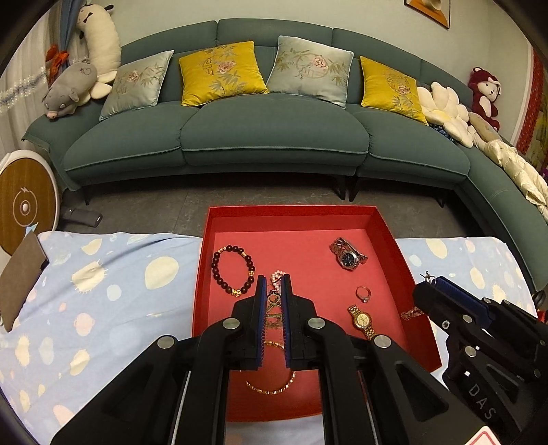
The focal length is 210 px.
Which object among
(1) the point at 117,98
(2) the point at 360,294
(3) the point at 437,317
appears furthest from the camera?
(1) the point at 117,98

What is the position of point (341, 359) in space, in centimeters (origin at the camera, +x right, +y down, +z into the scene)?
(2.2, 4.3, 5.9)

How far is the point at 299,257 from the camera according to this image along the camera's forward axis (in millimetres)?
279

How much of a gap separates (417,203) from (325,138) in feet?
2.456

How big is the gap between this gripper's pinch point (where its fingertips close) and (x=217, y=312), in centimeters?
12.5

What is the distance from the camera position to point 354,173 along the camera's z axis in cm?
85.0

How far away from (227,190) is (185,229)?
0.285 metres

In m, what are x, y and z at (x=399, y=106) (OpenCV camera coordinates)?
(0.668, -0.664, 0.850)

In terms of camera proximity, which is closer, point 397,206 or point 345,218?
point 345,218

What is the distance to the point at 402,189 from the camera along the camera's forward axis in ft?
3.596

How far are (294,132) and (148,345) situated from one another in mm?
710

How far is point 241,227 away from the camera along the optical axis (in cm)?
29.4

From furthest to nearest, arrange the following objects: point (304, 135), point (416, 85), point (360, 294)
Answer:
point (416, 85) > point (304, 135) > point (360, 294)

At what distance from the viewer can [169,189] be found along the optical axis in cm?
97.7

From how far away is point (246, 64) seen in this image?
82.1 centimetres

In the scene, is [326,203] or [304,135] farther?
[326,203]

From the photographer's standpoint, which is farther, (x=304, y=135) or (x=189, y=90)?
(x=189, y=90)

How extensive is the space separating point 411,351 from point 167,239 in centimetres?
36.3

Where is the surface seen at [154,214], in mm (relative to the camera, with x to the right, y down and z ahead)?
(-555, -73, 862)

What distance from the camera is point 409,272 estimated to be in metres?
0.213

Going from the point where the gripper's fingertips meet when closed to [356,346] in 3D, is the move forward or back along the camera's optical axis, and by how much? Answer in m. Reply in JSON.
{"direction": "back", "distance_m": 0.061}

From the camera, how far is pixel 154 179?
1.040 m

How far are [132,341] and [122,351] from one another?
0.065ft

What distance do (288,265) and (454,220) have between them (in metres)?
1.290

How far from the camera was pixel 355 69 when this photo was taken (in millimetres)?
898

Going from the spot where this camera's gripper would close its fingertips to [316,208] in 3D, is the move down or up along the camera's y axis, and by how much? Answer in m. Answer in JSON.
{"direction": "up", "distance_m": 0.064}

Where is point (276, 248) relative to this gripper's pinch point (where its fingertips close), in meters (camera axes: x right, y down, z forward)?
(0.003, -0.010, 0.158)
